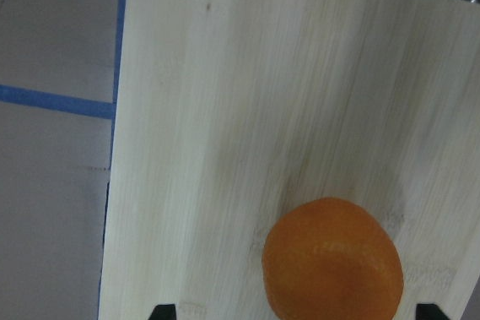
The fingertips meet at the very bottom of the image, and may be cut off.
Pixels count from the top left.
fingertips to the orange along approach axis	19 mm
end effector centering move for the orange	right: 20 mm; up: 6 mm
